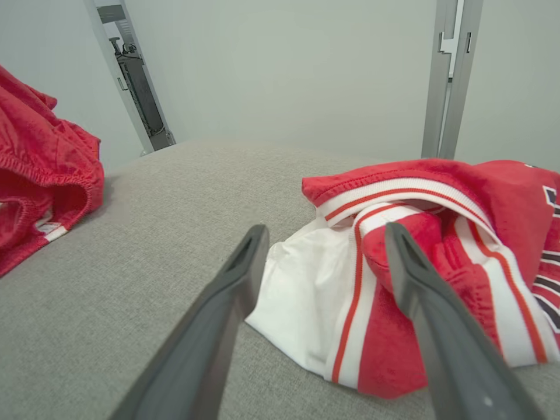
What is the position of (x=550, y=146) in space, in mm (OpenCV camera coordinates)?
(525, -124, 489)

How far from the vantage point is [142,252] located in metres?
0.292

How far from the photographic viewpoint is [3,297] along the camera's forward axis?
11.40 inches

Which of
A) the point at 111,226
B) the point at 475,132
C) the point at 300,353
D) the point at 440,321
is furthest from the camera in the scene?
the point at 475,132

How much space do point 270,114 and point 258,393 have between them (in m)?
0.805

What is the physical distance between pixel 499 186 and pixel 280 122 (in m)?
0.779

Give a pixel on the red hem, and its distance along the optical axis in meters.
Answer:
(476, 293), 0.101 meters

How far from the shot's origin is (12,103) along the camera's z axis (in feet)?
1.051

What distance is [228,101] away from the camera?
3.092 feet

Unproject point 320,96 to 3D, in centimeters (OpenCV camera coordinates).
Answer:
(10.7, -29.6, 74.1)

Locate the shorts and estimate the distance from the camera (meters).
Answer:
[18, 157], 0.325 meters

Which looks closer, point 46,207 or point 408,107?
point 46,207

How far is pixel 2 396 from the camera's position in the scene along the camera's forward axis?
0.681ft

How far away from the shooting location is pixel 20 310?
27.0 centimetres

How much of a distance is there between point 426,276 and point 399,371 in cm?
7.5

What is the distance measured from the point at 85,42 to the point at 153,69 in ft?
0.992

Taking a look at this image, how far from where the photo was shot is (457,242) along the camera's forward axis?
127 millimetres

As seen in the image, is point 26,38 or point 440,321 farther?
point 26,38

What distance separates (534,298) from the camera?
0.321ft
